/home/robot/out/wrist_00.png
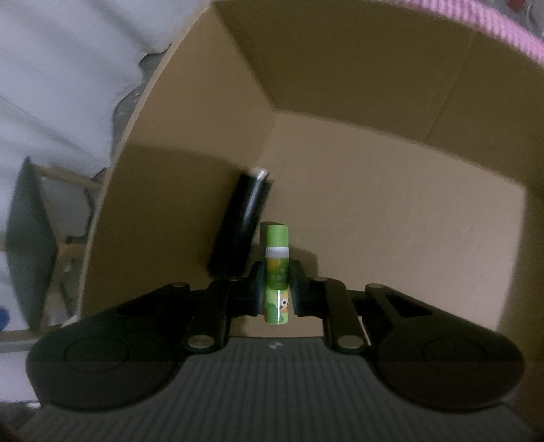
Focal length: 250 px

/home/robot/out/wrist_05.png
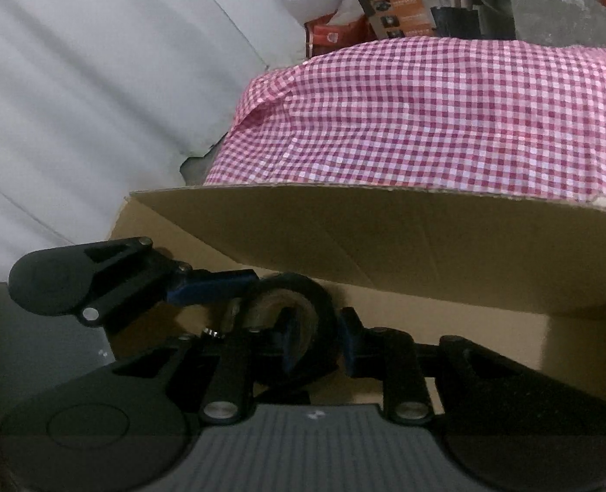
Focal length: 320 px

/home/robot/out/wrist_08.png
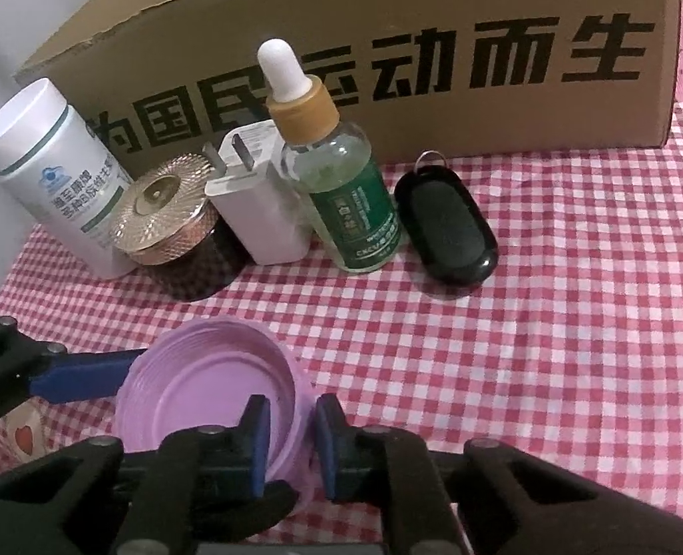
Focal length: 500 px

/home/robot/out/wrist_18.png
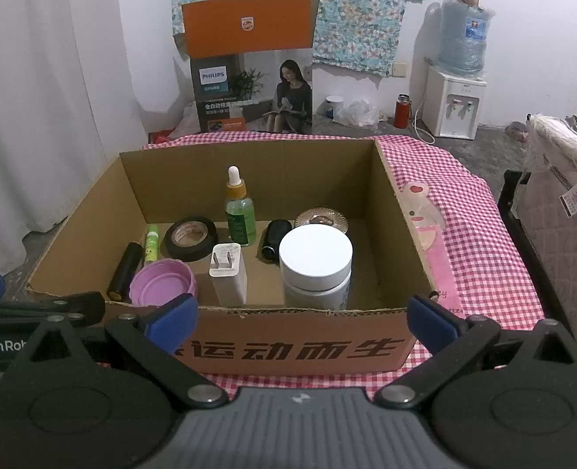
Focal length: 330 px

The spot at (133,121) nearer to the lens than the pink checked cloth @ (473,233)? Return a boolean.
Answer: False
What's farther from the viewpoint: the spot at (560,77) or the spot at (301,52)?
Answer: The farther one is the spot at (560,77).
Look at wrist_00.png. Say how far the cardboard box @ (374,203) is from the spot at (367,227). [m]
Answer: About 0.018 m, straight-line.
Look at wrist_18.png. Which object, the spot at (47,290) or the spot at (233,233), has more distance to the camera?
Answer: The spot at (233,233), I'd say.
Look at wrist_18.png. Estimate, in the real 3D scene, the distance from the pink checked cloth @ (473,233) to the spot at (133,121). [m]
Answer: The distance is about 1.455 m.
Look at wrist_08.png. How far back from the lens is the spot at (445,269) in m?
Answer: About 0.177 m.
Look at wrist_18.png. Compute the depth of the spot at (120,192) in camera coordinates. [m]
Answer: Looks like 0.360 m.
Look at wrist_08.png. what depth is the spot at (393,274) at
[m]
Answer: About 0.198 m from the camera.
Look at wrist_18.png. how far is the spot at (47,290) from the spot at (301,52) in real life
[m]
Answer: Straight line: 1.089 m.
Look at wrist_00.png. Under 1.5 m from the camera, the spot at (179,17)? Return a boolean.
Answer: True
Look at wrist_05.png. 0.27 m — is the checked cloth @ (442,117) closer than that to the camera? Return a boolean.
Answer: True
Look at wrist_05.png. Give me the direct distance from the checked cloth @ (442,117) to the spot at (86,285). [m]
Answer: The distance is about 0.248 m.
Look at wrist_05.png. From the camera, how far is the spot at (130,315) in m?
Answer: The camera is 0.129 m from the spot at (130,315).
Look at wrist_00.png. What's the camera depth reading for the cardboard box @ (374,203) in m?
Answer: 0.174 m.
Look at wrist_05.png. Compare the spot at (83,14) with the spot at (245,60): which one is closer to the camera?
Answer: Looks like the spot at (83,14).
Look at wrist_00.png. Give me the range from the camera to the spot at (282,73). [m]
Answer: It's 0.142 m away.
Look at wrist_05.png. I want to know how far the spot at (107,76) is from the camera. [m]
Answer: It's about 0.812 m away.
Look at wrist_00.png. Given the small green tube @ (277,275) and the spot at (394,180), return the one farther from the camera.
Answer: The more distant is the spot at (394,180).
